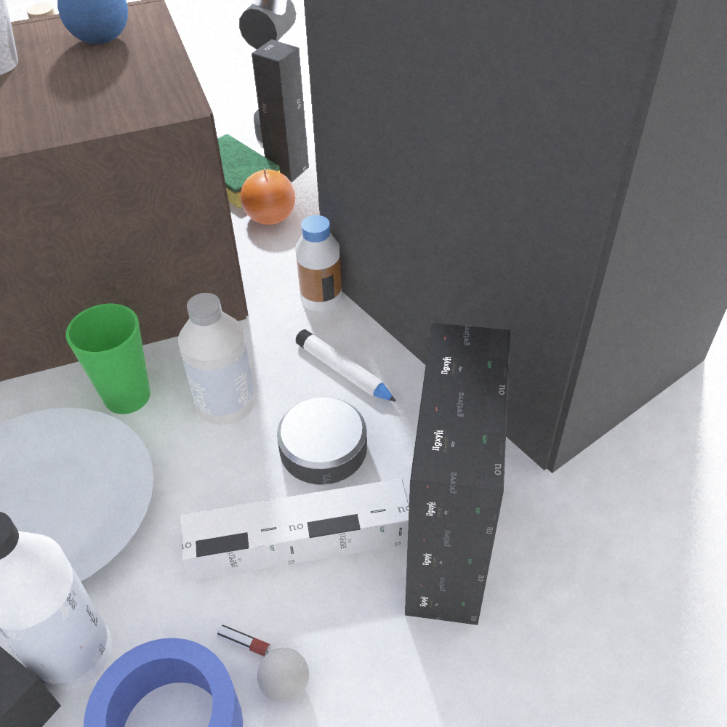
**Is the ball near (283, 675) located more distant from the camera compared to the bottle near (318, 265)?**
nope

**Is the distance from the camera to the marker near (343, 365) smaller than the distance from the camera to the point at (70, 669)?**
nope

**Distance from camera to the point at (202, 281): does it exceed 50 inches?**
nope

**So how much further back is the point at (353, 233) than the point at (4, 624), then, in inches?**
Seen from the camera, the point at (353, 233) lies further off than the point at (4, 624) by about 12.0 inches.

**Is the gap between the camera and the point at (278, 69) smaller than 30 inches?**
nope

